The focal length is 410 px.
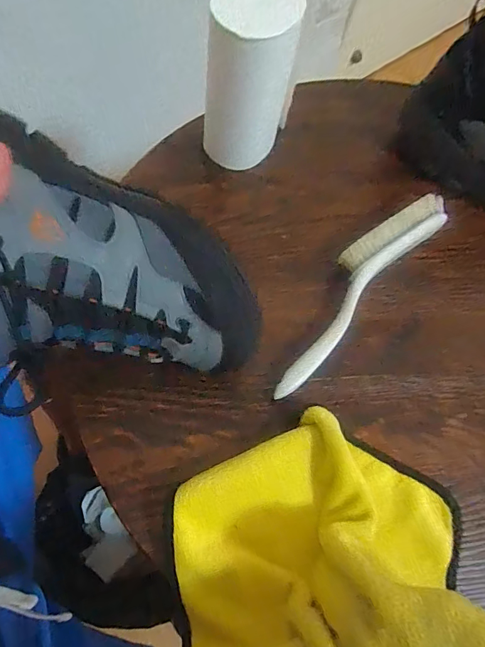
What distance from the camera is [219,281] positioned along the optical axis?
0.291 metres

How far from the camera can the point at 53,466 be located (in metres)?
0.580

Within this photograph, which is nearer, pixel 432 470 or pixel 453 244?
pixel 432 470

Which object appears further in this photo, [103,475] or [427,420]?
[427,420]

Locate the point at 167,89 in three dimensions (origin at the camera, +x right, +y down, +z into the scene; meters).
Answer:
(-0.192, -0.552, 1.091)

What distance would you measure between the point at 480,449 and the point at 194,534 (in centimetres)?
24.8

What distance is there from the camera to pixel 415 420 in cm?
36.7

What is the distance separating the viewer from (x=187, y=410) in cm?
34.6

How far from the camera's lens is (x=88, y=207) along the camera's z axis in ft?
0.892

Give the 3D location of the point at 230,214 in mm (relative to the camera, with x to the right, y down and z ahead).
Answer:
(-16, -105, 443)

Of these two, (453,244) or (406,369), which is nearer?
(406,369)

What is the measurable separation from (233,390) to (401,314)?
173mm

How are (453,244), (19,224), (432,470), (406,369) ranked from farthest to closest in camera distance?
(453,244) → (406,369) → (432,470) → (19,224)

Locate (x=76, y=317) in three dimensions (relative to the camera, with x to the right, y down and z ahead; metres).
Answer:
(-0.111, -0.003, 0.266)

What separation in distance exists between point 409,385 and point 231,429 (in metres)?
0.162

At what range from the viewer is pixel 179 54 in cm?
102.7

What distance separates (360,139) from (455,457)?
0.344 metres

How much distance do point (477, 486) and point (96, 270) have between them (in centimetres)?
33.8

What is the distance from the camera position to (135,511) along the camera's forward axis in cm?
30.3

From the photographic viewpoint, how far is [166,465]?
323 mm

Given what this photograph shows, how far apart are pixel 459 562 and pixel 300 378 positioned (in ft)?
0.605

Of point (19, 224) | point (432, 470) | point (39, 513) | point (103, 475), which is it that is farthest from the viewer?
point (39, 513)

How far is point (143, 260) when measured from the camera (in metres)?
0.273
